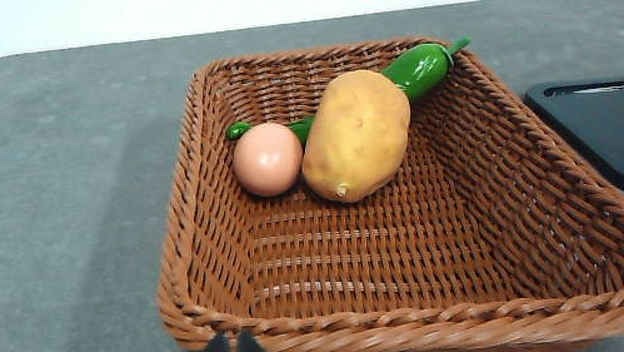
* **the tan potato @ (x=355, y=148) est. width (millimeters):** 53
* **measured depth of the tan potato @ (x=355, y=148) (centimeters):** 30.9
